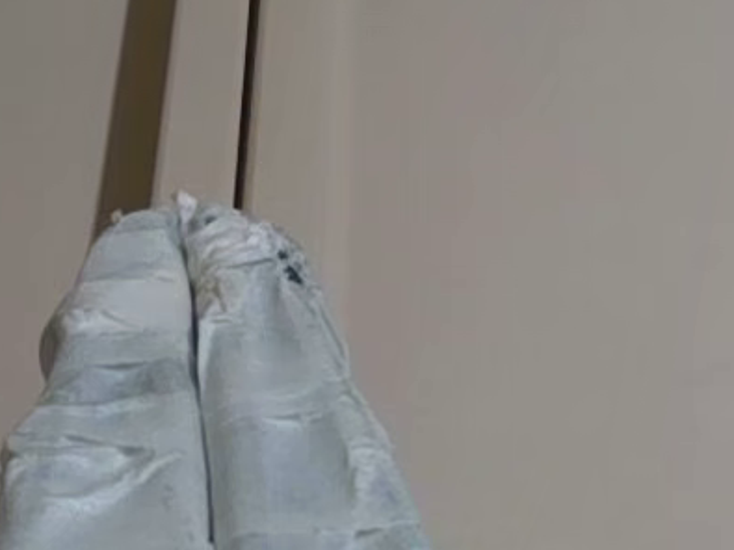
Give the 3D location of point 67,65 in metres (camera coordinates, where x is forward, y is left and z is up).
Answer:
(0.274, 0.070, 0.049)

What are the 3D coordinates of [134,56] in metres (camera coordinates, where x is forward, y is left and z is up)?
(0.280, 0.055, 0.052)

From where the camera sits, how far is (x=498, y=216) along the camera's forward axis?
0.914 feet

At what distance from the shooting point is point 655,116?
30.2 centimetres

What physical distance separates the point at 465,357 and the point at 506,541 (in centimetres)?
3.9

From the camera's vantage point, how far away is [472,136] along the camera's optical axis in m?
0.288

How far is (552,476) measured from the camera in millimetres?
250

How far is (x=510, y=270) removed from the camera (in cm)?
27.3

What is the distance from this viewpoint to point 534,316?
0.268 meters

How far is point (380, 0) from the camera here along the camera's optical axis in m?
0.303

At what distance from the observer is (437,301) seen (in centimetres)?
26.4

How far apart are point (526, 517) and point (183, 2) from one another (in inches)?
5.60

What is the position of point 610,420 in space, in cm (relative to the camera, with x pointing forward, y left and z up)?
(25.9, -4.7, -3.0)

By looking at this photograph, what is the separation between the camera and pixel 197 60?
0.280 metres
